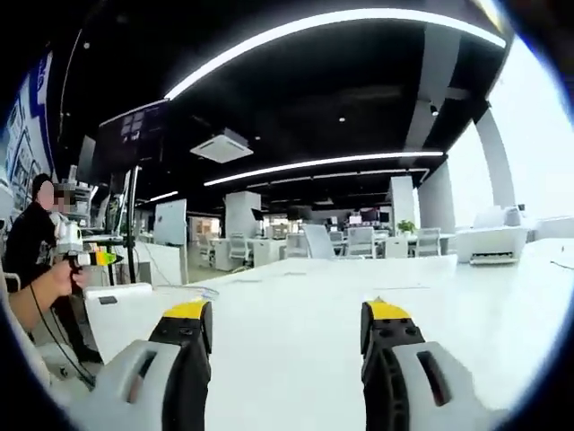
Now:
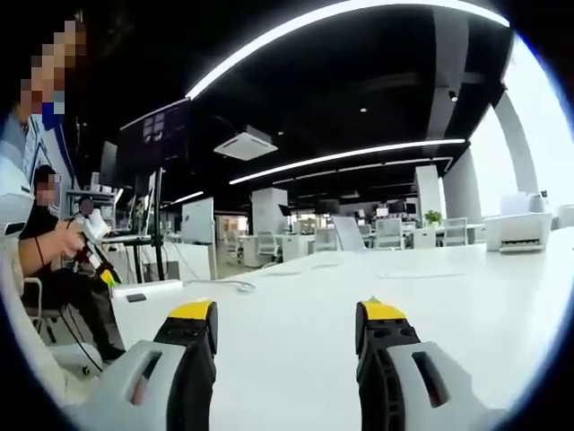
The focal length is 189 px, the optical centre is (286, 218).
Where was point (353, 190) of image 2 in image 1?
[327, 197]
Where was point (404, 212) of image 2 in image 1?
[376, 220]
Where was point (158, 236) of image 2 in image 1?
[130, 237]
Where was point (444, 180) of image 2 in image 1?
[419, 191]
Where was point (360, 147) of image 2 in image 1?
[337, 155]
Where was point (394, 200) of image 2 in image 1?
[367, 208]
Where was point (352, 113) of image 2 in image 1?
[332, 122]
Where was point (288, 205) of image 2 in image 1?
[261, 209]
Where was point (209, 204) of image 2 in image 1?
[182, 205]
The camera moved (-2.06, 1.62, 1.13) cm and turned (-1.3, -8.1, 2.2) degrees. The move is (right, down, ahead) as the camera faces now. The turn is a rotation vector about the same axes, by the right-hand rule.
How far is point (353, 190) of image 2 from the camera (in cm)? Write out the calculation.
Match in image 1: (327, 197)
Lens distortion: small
With the camera's turn undone = (327, 197) rotated by (1.3, 8.1, -2.2) degrees = (355, 190)
Parallax in x = 355 - 353 = 2 px, too small to triangulate
Depth by eye ≈ 513.3 cm
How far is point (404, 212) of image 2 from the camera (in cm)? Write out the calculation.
Match in image 1: (376, 220)
Lens distortion: too large to triangulate
Depth by eye ≈ 501.0 cm
